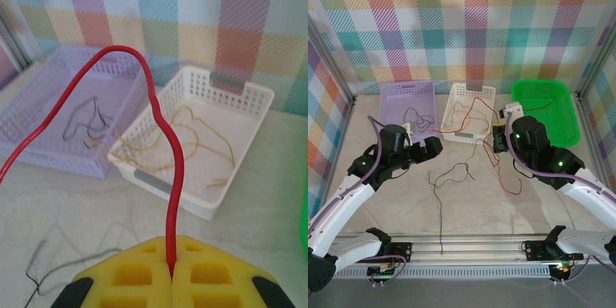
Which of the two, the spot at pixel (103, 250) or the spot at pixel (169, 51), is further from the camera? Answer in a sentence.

My answer is the spot at pixel (169, 51).

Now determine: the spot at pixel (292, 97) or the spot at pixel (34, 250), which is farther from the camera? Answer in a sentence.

The spot at pixel (292, 97) sits farther back.

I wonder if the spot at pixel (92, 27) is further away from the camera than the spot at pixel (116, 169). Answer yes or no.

Yes.

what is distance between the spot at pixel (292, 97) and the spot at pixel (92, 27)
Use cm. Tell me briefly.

roughly 50.9 cm

